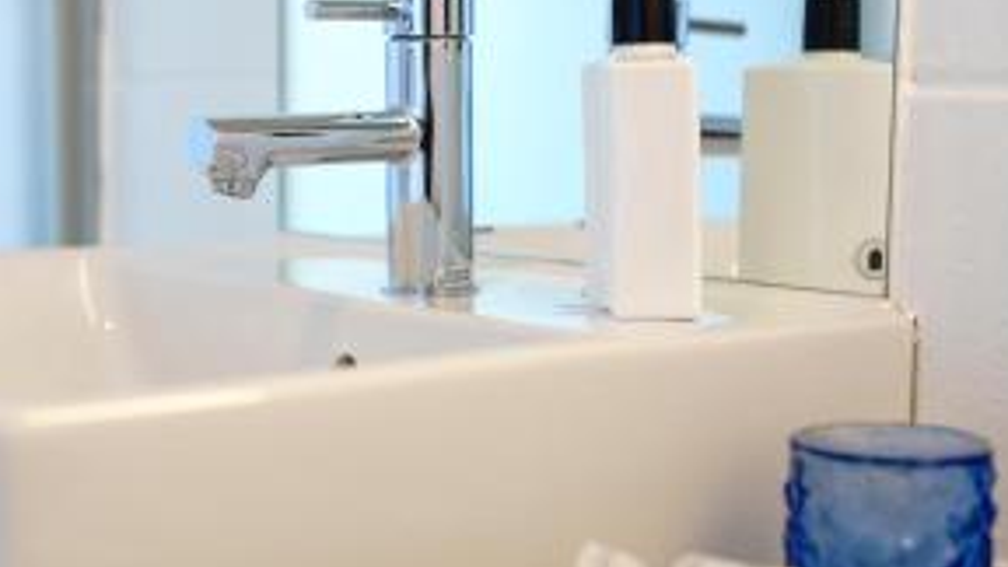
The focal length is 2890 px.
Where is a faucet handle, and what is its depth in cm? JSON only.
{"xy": [407, 8], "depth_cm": 145.6}
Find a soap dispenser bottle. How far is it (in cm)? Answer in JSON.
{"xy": [642, 148], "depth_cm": 133.6}
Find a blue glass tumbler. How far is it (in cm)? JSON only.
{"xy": [890, 533], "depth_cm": 116.7}
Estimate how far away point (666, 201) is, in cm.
134.4
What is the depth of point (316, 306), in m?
1.45
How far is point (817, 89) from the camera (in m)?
1.38
